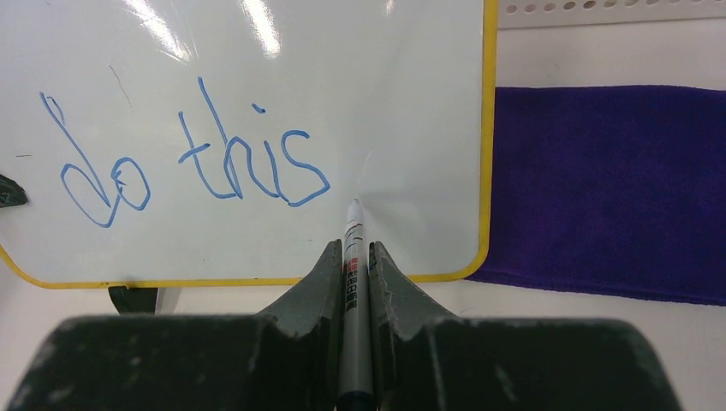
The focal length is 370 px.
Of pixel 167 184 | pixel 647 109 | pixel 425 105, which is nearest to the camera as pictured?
pixel 425 105

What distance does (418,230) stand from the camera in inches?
8.91

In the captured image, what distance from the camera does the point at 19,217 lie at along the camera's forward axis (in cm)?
26.2

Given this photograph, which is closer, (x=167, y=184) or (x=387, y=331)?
(x=387, y=331)

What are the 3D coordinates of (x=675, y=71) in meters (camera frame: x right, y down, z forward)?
(0.241, -0.103, 0.281)

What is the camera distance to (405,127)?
198 mm

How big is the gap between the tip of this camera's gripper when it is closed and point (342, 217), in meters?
0.08

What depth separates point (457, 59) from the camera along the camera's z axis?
179 mm

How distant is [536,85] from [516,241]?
13.7cm

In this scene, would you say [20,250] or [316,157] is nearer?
[316,157]

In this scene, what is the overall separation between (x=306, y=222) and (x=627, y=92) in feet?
0.81

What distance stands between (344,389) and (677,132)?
292 millimetres

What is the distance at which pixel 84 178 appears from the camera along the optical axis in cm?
23.9

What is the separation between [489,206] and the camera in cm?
21.6

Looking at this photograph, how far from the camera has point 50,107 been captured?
21.6 centimetres

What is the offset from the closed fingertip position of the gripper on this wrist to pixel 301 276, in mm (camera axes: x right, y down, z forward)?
(-39, 30, 102)

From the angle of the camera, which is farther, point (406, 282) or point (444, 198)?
point (444, 198)

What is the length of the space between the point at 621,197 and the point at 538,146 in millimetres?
63

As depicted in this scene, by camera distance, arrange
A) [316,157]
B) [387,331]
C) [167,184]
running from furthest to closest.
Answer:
1. [167,184]
2. [316,157]
3. [387,331]

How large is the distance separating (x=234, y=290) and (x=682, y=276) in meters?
0.30

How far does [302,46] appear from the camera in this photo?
18.3cm

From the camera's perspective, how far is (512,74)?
309 millimetres

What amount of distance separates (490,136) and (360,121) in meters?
0.07

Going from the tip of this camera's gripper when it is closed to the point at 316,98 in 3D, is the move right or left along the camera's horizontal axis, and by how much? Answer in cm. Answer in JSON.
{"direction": "left", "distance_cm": 2.2}

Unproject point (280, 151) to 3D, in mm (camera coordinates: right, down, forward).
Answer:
(-47, -32, 213)

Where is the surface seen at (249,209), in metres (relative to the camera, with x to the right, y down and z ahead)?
(-0.071, 0.002, 0.234)

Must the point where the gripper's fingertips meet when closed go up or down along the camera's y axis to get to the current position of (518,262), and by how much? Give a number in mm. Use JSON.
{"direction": "down", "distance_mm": 21}
